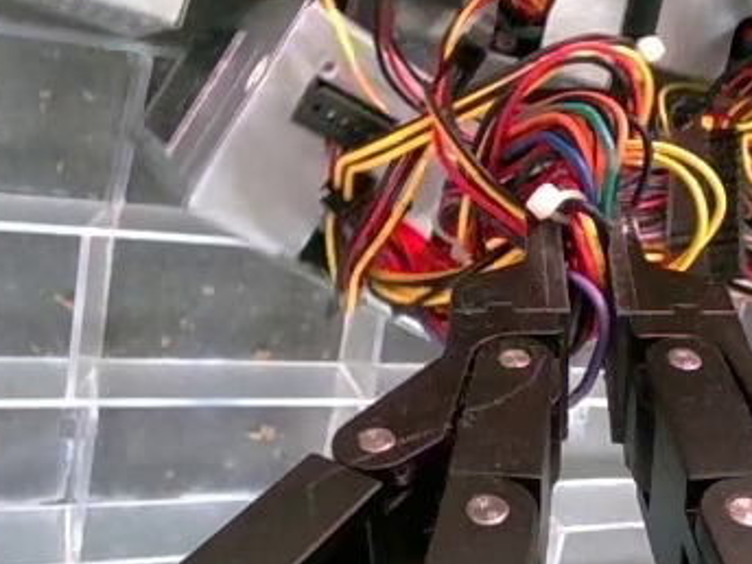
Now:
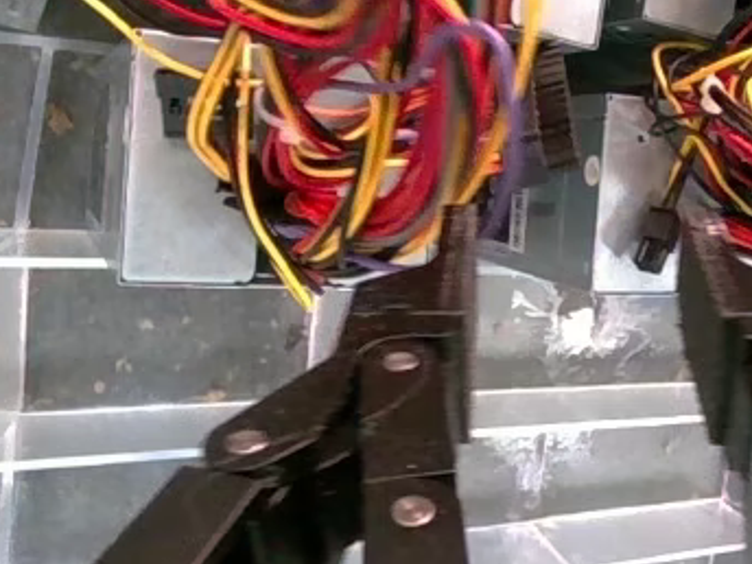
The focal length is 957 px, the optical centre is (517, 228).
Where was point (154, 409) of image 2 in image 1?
[209, 363]
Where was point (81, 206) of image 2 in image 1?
[157, 184]
